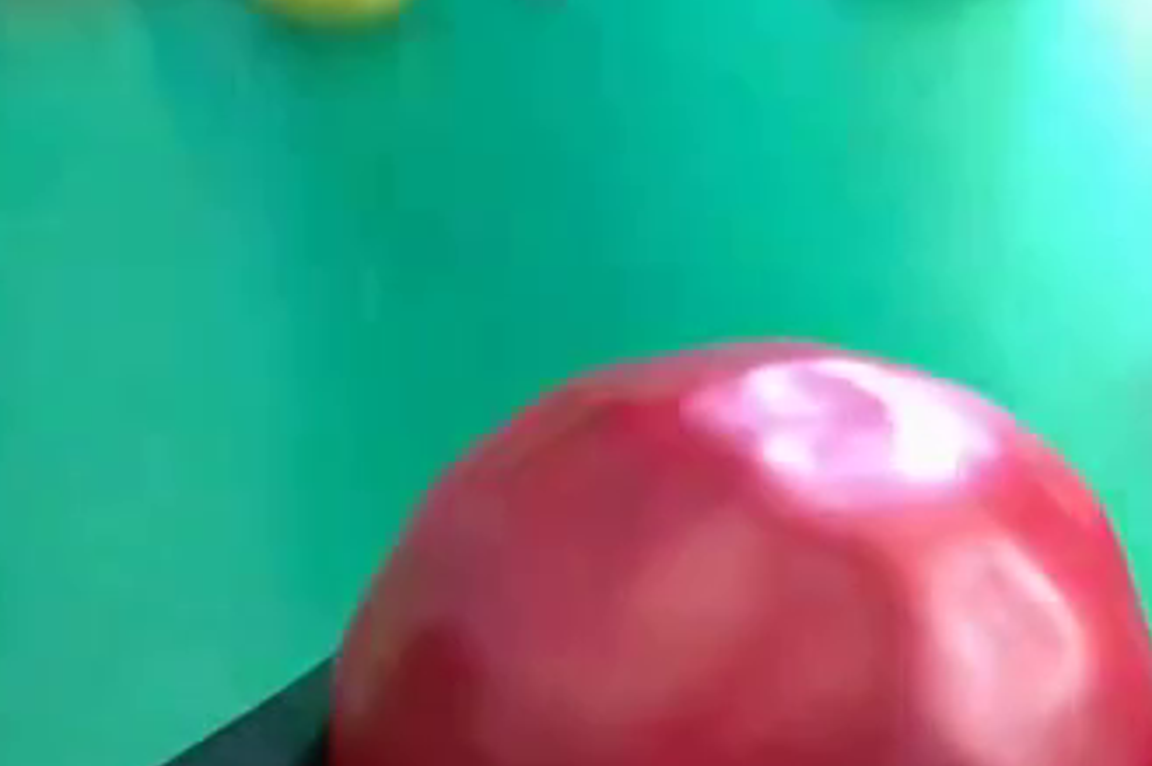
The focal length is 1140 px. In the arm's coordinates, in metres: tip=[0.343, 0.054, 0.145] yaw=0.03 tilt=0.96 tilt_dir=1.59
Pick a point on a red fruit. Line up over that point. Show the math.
Red fruit: at (754, 732)
Where the gripper would land: (757, 694)
Gap right in the picture ≈ -0.004 m
Gap up in the picture ≈ -0.019 m
Picture right, in the arm's axes = (cos(yaw), sin(yaw)) = (cos(0.03), sin(0.03)) = (1.000, 0.030)
Picture up, in the arm's axes = (-sin(yaw), cos(yaw)) = (-0.030, 1.000)
Move = gap right · picture right + gap up · picture up = -0.004 · (1.000, 0.030) + (-0.019) · (-0.030, 1.000) = (-0.003, -0.019) m
Goal = tip + move = (0.343, 0.054) + (-0.003, -0.019) = (0.340, 0.035) m
Length of the move = √((-0.003)² + (-0.019)²) = 0.019 m
Already lined up (within 0.02 m)? 0.019 < 0.02, so yes
